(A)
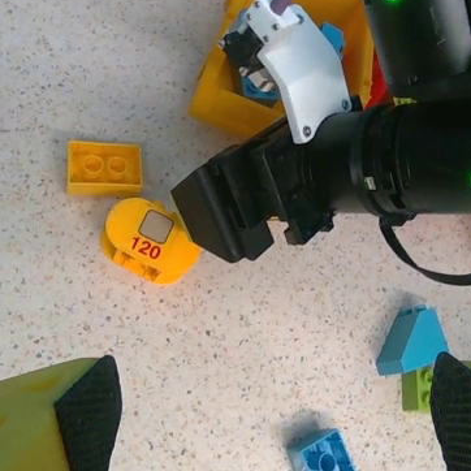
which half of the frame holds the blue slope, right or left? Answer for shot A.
Right.
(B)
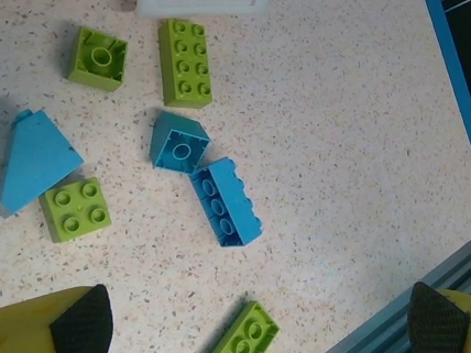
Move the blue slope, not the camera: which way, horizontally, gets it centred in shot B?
Right.
